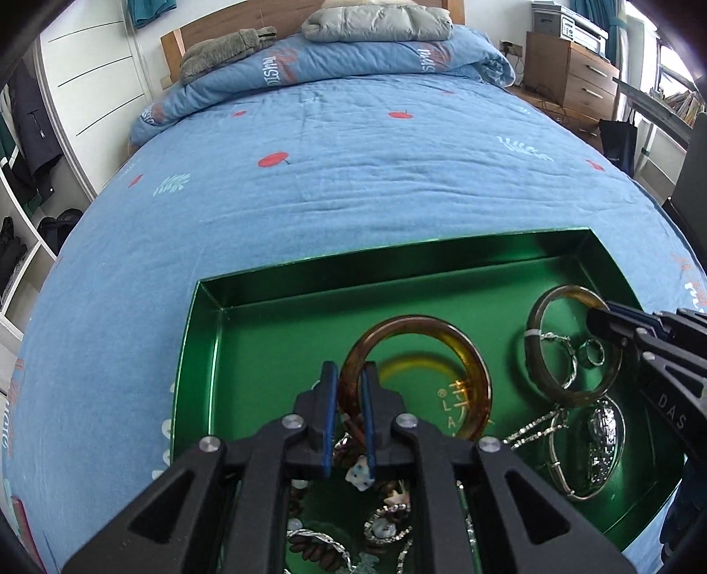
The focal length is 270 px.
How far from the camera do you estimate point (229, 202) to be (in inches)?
10.45

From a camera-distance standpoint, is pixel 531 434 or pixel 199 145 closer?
pixel 531 434

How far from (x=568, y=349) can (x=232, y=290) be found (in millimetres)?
223

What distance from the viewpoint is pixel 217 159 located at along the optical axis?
1.174 feet

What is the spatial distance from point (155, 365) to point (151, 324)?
4.1 cm

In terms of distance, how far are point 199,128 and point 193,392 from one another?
0.735 m

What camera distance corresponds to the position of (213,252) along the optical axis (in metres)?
0.218

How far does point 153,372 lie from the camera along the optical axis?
6.08 inches

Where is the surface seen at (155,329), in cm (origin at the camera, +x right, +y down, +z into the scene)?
(-15.7, 2.6, 17.7)

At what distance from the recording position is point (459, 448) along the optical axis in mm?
68

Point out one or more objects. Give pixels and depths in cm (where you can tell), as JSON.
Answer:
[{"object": "darker bangle", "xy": [534, 358]}, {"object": "wardrobe", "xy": [27, 155]}, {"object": "green metal tray", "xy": [398, 261], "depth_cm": 16.1}, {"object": "amber bangle", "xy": [416, 321]}]

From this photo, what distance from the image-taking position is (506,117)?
42.1 cm

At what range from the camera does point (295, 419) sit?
78 mm

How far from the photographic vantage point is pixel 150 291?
20.3 cm

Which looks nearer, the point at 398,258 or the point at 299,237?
the point at 398,258

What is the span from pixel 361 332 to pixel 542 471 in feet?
0.448

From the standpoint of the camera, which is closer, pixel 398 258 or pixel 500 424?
pixel 500 424

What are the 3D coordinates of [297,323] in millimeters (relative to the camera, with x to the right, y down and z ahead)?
(-32, 16, 165)
